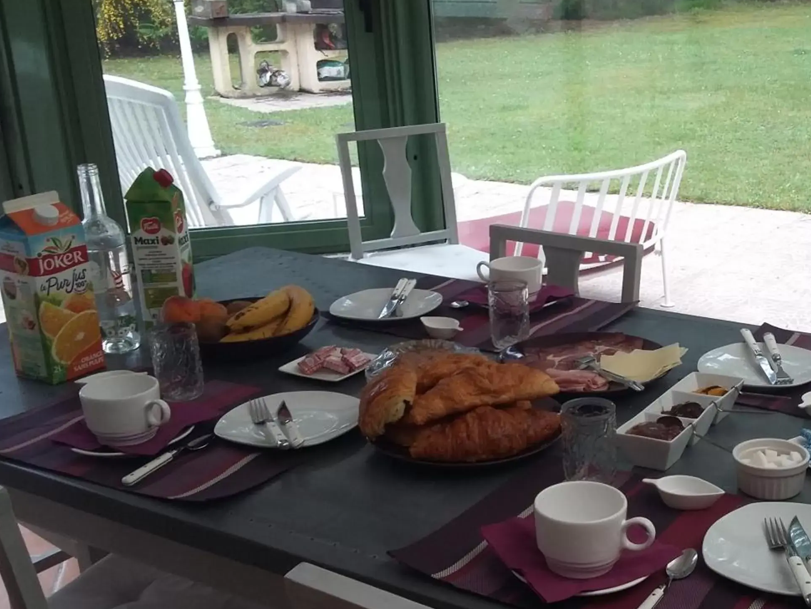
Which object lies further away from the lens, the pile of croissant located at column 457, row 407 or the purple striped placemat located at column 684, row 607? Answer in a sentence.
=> Of the two, the pile of croissant located at column 457, row 407 and the purple striped placemat located at column 684, row 607, the farther is the pile of croissant.
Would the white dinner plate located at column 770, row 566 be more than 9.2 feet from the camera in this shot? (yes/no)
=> no
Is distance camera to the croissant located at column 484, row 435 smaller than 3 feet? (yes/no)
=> no
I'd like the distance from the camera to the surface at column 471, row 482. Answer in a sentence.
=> Seen from the camera, the surface at column 471, row 482 lies at a depth of 6.3 feet.
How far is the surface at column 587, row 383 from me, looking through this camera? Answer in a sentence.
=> From where the picture was taken, the surface at column 587, row 383 is about 7.0 feet away.
